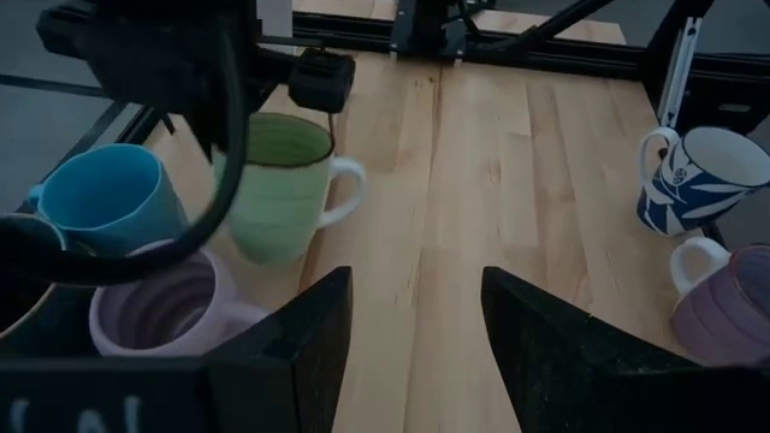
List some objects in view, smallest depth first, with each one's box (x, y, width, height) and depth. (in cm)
- dark blue mug: [0, 214, 99, 143], 22.5 cm
- purple mug: [89, 249, 178, 107], 29.3 cm
- purple mug: [670, 237, 100, 129], 32.7 cm
- light blue mug: [28, 144, 161, 112], 34.1 cm
- blue and white mug: [636, 126, 134, 110], 38.1 cm

